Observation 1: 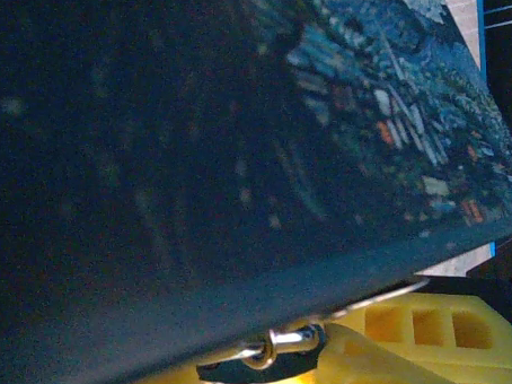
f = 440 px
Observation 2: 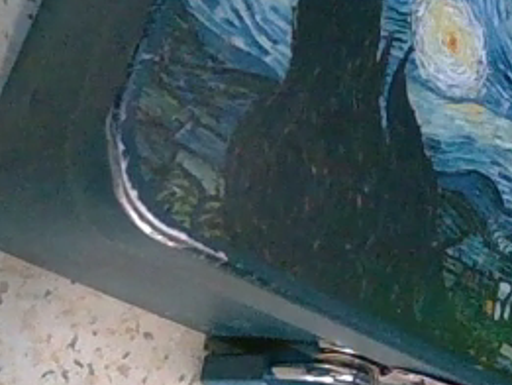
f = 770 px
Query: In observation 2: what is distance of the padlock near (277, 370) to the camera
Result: ~17.5 cm
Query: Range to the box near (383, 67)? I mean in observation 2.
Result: ~13.8 cm
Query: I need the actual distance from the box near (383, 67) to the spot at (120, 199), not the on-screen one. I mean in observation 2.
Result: ~5.8 cm
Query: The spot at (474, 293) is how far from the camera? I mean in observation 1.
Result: ~12.8 cm
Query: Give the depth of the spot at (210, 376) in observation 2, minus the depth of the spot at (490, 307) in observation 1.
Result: 6.6 cm
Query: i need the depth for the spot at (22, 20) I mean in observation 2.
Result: ~17.5 cm
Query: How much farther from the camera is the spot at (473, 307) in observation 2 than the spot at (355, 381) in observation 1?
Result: 7.8 cm
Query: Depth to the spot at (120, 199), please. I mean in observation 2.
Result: ~10.4 cm
